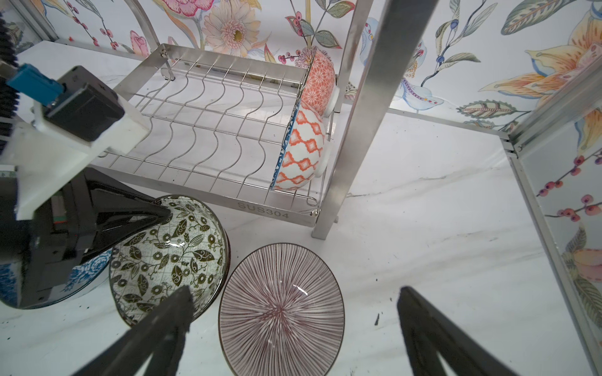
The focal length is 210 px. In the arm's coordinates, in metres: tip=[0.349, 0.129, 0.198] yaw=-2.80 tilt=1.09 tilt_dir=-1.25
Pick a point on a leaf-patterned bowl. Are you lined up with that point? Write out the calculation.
Leaf-patterned bowl: at (178, 253)
Going straight down, the gripper lands at: (284, 320)
Error right in the image ≈ -0.127 m
Error up in the image ≈ 0.062 m
Image right, in the arm's axes = (cos(yaw), sin(yaw)) = (cos(-2.80), sin(-2.80)) = (-0.942, -0.335)
Image up, in the arm's axes = (-sin(yaw), cos(yaw)) = (0.335, -0.942)
Move = error right × image right + error up × image up = -0.127 × (-0.942, -0.335) + 0.062 × (0.335, -0.942) = (0.140, -0.016) m
Goal = tip + move = (0.349, 0.129) + (0.140, -0.016) = (0.489, 0.113) m
Distance to move = √(0.140² + (-0.016)²) = 0.141 m
Lined up (within 0.02 m)? 0.141 ≥ 0.02, so no
